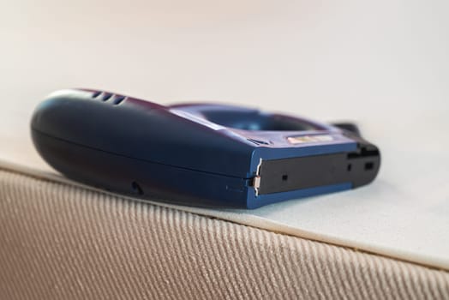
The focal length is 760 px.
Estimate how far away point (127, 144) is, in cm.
45.1
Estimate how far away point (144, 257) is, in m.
0.455
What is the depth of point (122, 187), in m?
0.462
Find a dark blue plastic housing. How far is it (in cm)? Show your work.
Position in the image: (195, 151)
Opposite edges: (33, 133), (378, 169)
Size in the image = √((378 − 33)² + (169 − 133)²) = 347 px
Real size ≈ 21.0 cm
Depth = focal length × real size ÷ size in the image = 760 × 21.0 ÷ 347 = 46.0 cm
